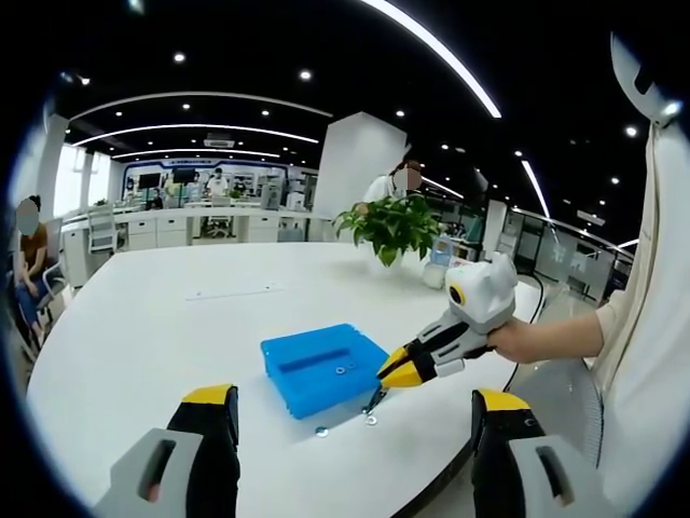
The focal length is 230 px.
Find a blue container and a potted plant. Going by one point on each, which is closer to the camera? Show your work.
Blue container: at (321, 367), depth ~ 34.8 cm
Potted plant: at (396, 226), depth ~ 72.7 cm
Compare the depths: 34.8 < 72.7
Closer to the camera: blue container
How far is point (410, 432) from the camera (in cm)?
25.0
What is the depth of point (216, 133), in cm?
377.1
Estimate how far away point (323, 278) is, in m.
0.75
